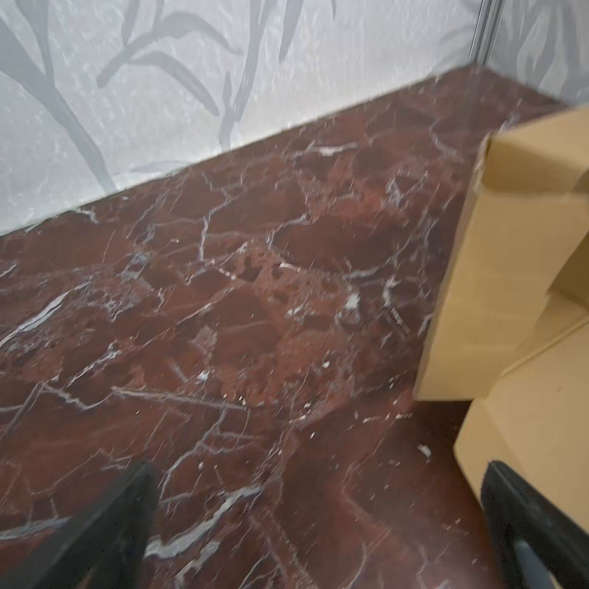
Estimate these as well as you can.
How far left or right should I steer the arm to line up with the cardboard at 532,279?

Laterally, the cardboard at 532,279 lies away from the gripper tips by 10.6 centimeters right.

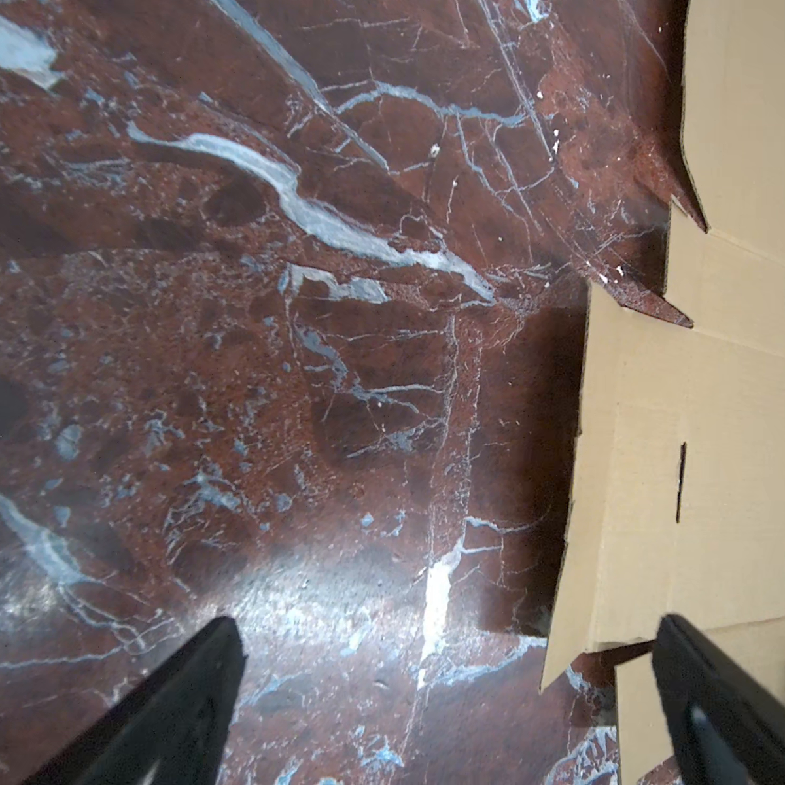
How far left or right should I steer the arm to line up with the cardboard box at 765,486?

Laterally, the cardboard box at 765,486 lies away from the gripper tips by 18.6 centimeters right.

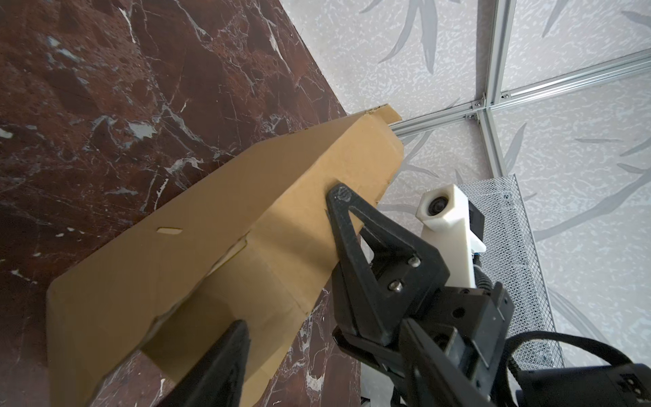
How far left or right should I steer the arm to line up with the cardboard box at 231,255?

Laterally, the cardboard box at 231,255 lies away from the gripper tips by 3.8 centimeters left.

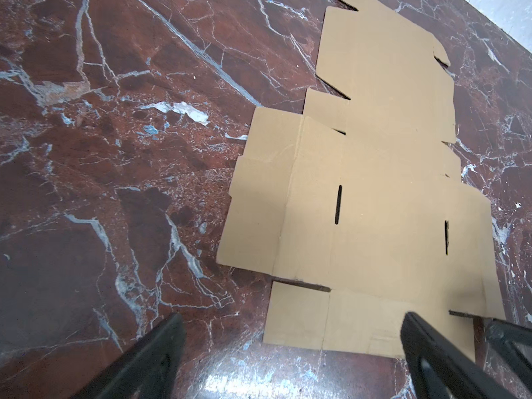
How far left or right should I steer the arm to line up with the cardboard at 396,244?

Laterally, the cardboard at 396,244 lies away from the gripper tips by 11.6 centimeters right.

